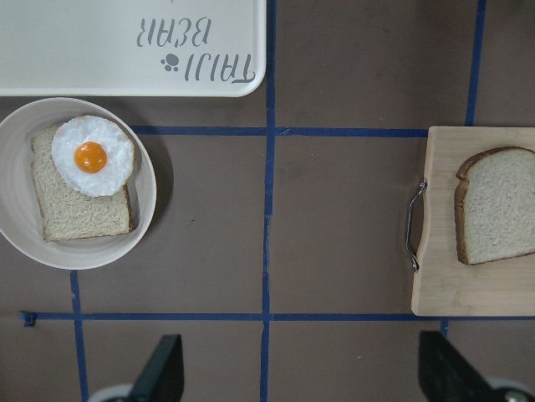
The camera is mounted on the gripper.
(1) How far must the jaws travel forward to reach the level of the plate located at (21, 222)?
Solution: approximately 0.307 metres
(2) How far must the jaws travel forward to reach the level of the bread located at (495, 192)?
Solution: approximately 0.296 metres
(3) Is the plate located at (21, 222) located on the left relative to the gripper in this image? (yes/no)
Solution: yes
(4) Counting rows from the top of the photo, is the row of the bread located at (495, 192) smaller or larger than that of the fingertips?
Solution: smaller
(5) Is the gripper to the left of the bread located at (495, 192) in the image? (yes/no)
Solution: yes
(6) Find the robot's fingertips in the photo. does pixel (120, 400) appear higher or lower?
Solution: lower
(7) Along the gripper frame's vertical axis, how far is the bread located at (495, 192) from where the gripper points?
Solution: up by 0.041 metres
